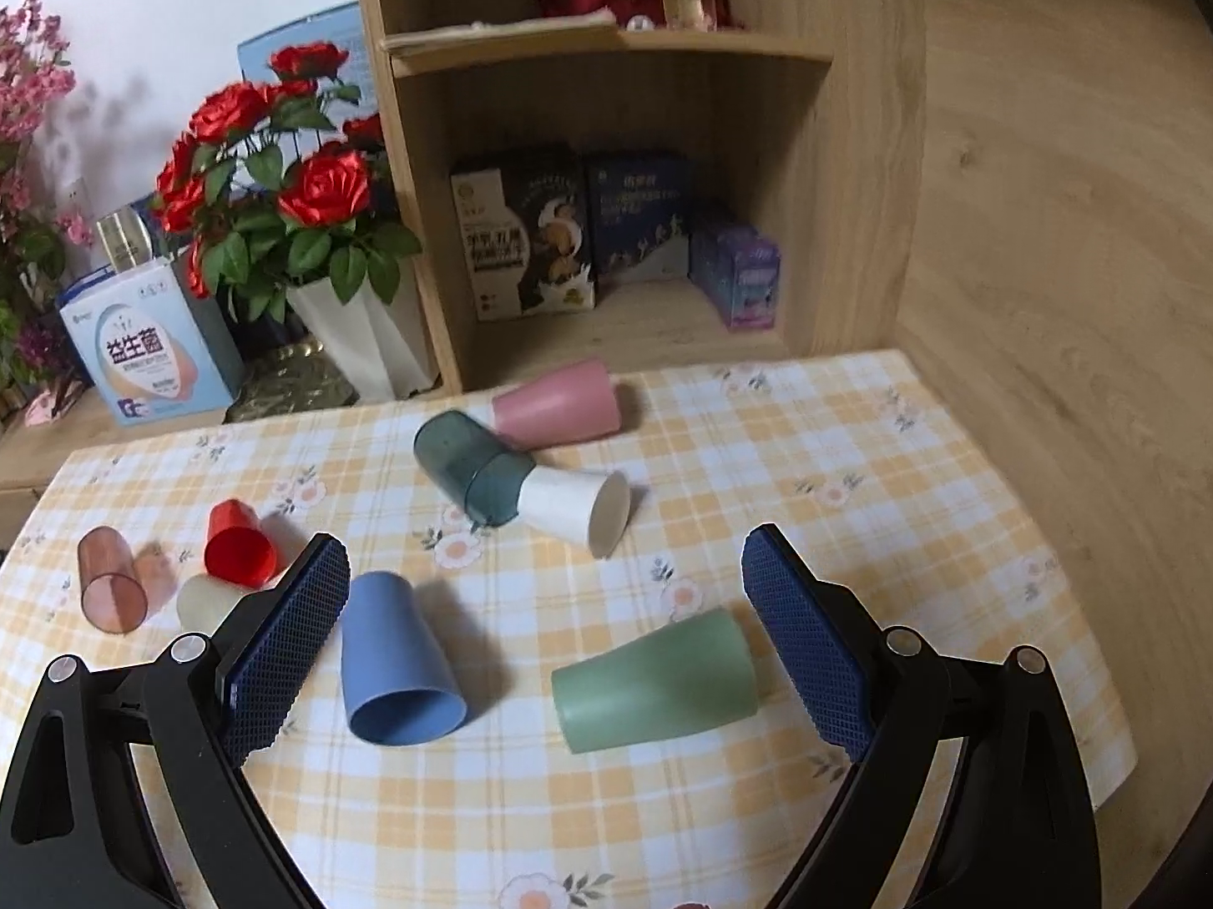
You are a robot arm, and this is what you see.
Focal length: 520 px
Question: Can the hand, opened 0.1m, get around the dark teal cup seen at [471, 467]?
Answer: yes

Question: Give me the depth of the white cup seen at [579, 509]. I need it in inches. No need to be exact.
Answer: 14in

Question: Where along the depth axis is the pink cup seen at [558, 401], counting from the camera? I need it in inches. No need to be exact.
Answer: 18in

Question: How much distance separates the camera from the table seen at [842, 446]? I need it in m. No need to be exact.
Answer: 0.43m

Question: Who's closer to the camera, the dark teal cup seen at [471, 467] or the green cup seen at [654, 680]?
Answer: the green cup

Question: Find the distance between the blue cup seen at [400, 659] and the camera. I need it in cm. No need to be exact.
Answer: 25cm

